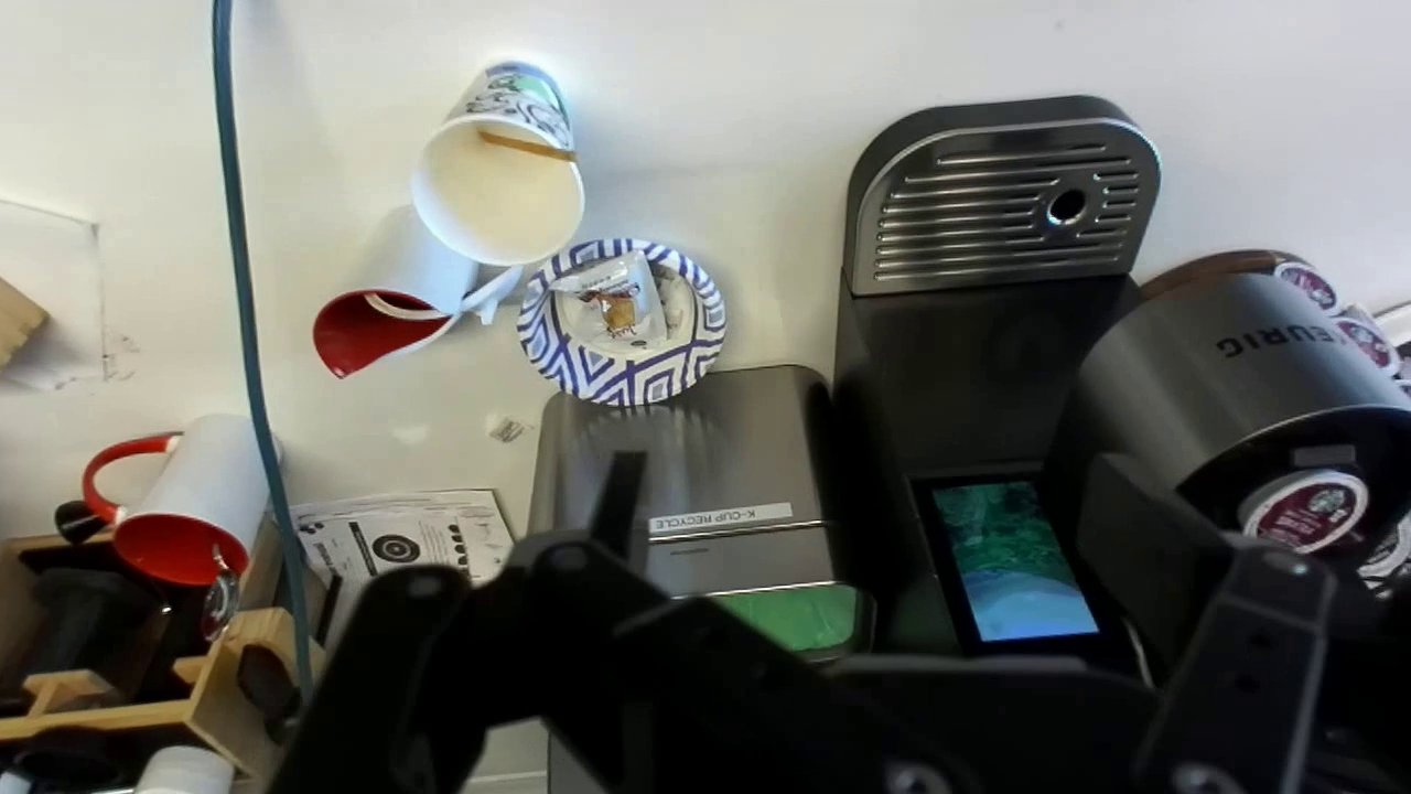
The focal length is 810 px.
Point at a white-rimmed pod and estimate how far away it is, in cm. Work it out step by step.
Location: (1303, 512)
Edges: (1236, 511), (1366, 511)
Span in the image = 1366 - 1236 = 130 px
Actual span ~ 5.5 cm
Distance from the camera = focal length * actual span / span in the image = 810 * 5.5 / 130 = 34.3 cm
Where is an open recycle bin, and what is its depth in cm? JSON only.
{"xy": [707, 442], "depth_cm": 61.1}
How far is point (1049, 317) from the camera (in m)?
0.550
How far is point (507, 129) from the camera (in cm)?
44.6
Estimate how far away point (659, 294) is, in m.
0.606
